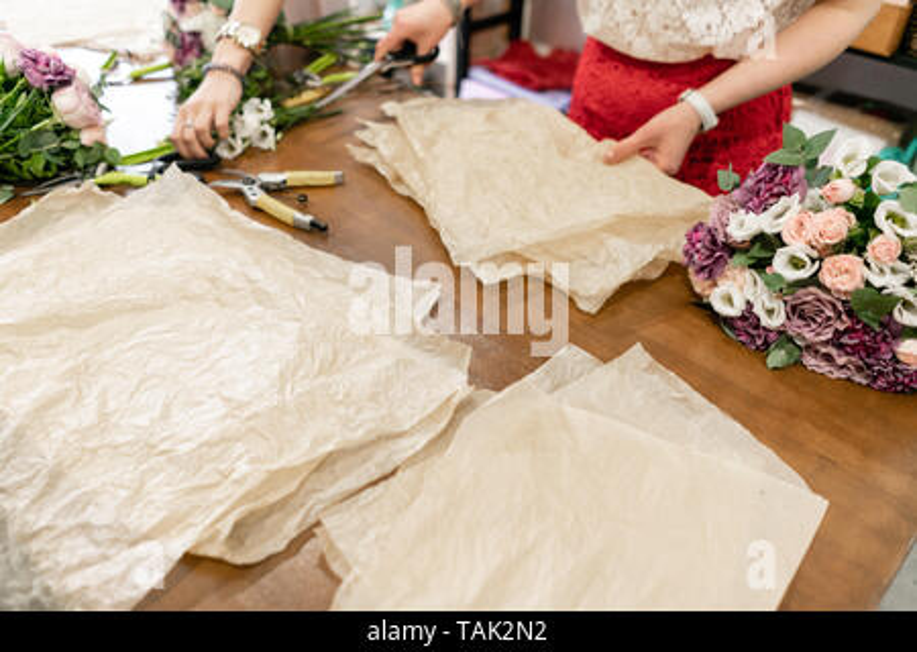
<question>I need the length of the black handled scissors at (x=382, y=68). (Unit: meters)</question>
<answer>My estimate is 0.209 m.</answer>
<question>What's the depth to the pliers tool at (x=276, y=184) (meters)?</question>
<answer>I'd estimate 1.079 m.</answer>
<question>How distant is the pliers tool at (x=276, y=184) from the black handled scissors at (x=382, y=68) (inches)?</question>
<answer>They're about 12.7 in apart.</answer>
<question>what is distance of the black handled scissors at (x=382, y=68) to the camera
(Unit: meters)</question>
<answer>1.287 m.</answer>
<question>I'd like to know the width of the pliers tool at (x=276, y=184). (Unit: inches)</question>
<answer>Approximately 2.4 in.</answer>
